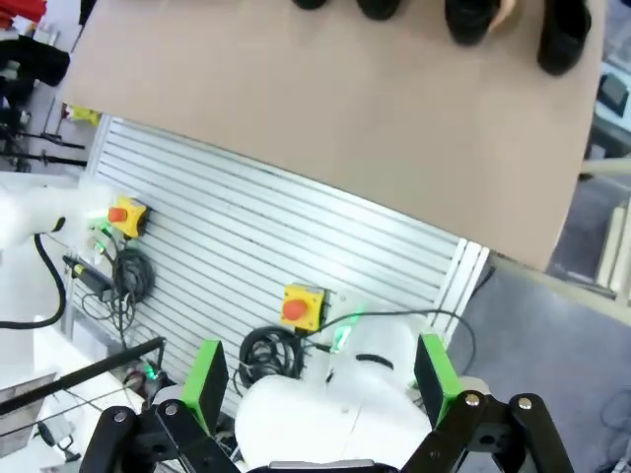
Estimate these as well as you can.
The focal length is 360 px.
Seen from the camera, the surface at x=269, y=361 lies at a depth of 73.8 centimetres.
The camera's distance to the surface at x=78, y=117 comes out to 166.6 centimetres.
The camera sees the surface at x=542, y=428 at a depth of 7.7 centimetres.
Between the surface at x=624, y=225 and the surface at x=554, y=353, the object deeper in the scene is the surface at x=554, y=353.
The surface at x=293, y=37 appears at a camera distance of 56.2 centimetres.
